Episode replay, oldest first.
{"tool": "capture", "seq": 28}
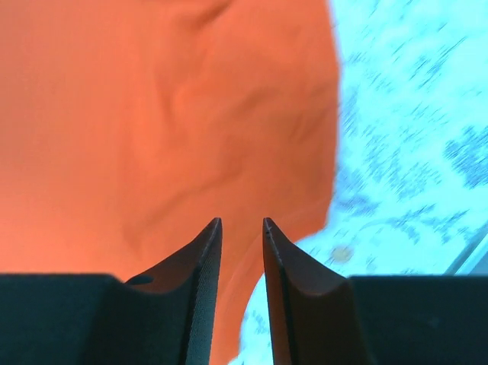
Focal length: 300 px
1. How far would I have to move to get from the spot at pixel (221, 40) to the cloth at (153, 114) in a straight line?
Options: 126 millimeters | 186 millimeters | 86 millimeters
86 millimeters
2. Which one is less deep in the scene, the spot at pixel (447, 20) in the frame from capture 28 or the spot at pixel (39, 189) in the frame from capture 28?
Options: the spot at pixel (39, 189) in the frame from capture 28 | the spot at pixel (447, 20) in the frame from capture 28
the spot at pixel (447, 20) in the frame from capture 28
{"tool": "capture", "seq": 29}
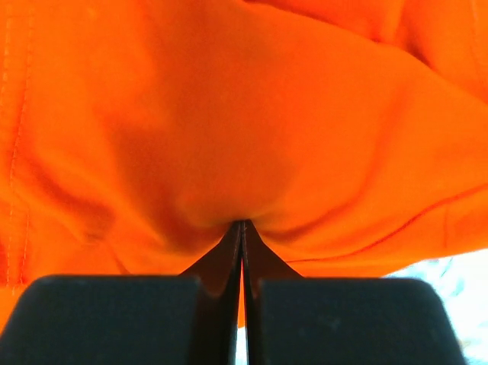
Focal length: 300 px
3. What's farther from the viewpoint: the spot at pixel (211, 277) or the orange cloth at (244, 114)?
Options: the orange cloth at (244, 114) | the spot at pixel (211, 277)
the orange cloth at (244, 114)
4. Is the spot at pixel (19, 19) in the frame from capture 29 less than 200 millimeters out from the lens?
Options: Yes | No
Yes
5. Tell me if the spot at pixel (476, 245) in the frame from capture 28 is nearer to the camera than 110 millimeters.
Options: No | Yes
No
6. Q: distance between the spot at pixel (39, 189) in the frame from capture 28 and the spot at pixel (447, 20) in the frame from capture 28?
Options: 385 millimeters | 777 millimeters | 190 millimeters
385 millimeters
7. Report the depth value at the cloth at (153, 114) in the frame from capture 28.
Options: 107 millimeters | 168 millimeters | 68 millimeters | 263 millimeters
263 millimeters
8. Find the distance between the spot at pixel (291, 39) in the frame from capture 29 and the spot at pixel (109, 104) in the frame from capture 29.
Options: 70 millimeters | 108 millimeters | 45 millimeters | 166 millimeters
70 millimeters
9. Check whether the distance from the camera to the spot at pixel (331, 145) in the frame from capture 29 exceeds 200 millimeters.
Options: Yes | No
No
